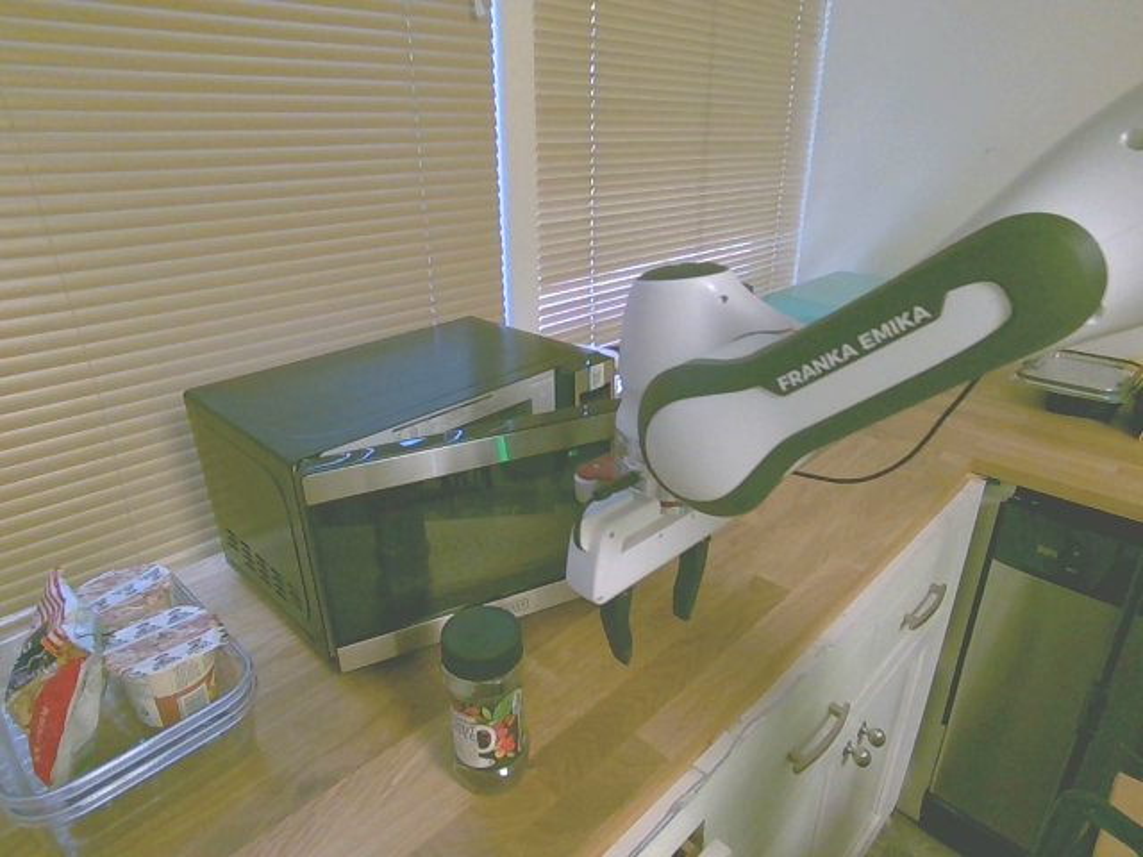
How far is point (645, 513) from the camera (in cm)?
57.0
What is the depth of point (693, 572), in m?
0.67
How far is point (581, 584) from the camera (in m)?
0.57
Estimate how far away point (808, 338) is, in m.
0.38
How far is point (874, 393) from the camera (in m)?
0.37
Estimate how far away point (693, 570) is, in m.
0.67
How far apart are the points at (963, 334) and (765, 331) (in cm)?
16.3
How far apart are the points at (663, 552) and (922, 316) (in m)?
0.32
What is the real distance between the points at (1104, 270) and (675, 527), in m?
0.36
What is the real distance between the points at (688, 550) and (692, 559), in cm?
0.9
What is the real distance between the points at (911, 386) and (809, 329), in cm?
5.8
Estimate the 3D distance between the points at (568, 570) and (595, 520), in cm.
5.3
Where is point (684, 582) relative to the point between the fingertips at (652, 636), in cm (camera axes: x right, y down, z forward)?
3.1, -5.0, 0.5
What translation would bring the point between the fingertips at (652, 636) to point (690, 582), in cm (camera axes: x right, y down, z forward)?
3.5, -5.1, 0.0
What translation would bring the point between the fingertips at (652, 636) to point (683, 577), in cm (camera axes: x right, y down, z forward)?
2.9, -5.5, 0.5
